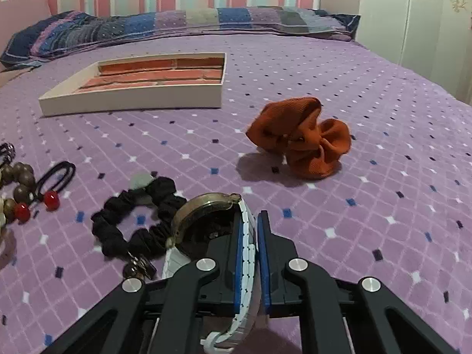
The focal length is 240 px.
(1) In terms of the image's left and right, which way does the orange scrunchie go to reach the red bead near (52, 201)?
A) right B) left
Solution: B)
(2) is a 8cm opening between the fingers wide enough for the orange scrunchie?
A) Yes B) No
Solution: A)
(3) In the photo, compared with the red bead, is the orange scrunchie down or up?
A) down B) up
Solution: B)
